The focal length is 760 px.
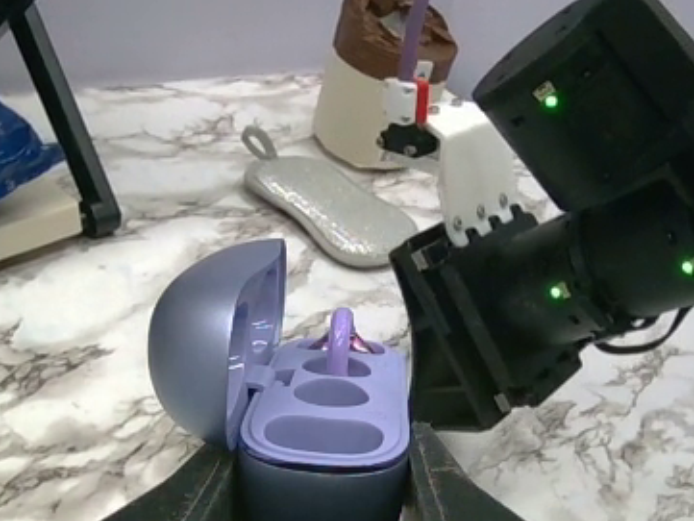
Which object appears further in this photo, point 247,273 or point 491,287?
point 491,287

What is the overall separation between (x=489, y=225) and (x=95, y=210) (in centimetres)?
27.9

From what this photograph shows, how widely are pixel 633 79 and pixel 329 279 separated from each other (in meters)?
0.324

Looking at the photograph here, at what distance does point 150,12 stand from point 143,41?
0.028m

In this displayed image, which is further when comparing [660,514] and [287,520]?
[660,514]

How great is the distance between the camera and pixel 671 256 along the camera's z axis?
0.285 metres

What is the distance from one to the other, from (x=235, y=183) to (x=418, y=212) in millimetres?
161

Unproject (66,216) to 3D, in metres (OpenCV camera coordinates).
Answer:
(-0.181, -0.028, 0.494)

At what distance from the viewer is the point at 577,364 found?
1.246 feet

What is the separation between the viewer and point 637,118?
0.889ft

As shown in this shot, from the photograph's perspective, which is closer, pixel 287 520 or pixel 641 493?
pixel 287 520

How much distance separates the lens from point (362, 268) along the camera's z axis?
0.581 metres

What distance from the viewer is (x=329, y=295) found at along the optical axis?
1.787 ft

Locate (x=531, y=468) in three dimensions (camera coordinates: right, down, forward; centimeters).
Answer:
(11.4, 12.8, 45.1)

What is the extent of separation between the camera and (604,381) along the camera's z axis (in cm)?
53.9

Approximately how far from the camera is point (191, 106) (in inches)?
28.83

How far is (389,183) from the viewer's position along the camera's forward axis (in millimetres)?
704

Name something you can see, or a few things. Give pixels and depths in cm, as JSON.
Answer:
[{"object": "purple charging case", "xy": [323, 454], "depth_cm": 11.2}]
